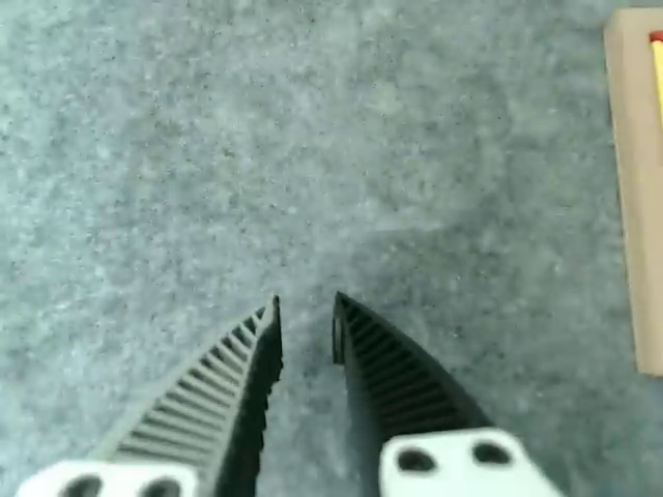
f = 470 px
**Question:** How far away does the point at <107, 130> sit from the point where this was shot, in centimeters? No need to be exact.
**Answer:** 14 cm.

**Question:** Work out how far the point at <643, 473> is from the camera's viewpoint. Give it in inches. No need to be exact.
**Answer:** 5 in.

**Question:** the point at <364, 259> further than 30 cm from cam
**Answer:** No.

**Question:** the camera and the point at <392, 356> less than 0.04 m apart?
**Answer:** No.

